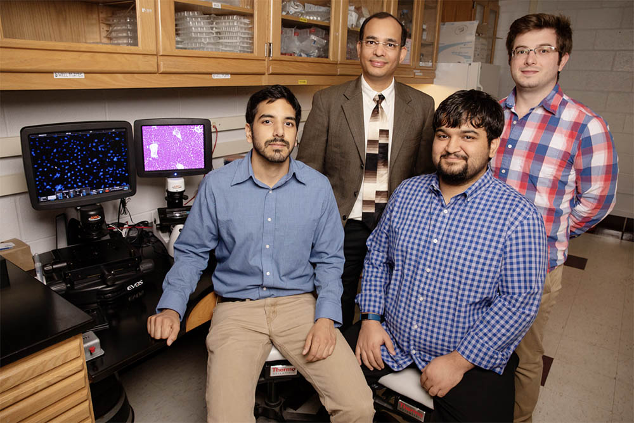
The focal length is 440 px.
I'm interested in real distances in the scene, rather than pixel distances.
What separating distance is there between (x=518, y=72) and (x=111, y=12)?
59.8 inches

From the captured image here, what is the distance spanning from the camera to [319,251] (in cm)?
169

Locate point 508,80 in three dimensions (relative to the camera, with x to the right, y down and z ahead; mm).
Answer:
(2012, -1381, 4664)

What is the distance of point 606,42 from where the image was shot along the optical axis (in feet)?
13.5

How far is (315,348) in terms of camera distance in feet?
4.79

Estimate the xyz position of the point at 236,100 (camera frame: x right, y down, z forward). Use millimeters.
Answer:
(-468, -648, 2586)

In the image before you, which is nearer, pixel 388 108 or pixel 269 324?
pixel 269 324

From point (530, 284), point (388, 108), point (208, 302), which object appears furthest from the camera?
point (388, 108)

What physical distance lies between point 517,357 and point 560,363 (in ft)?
3.76

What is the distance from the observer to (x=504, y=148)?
1.78 meters

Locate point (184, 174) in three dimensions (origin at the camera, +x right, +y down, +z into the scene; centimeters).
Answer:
(-62, -17, 206)

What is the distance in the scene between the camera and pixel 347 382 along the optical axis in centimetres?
143

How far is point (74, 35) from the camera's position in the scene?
144cm

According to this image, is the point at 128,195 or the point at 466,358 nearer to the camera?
the point at 466,358

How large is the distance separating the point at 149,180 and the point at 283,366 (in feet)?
3.93

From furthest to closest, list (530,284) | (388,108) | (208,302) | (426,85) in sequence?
(426,85) → (388,108) → (208,302) → (530,284)

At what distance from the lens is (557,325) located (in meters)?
2.85

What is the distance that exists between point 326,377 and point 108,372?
66cm

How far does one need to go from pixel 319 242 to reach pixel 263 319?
0.35 m

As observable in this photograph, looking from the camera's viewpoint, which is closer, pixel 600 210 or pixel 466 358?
pixel 466 358

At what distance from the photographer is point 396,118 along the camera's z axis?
1.97 m

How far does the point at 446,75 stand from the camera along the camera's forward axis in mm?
3750

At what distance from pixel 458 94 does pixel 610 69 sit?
3478mm
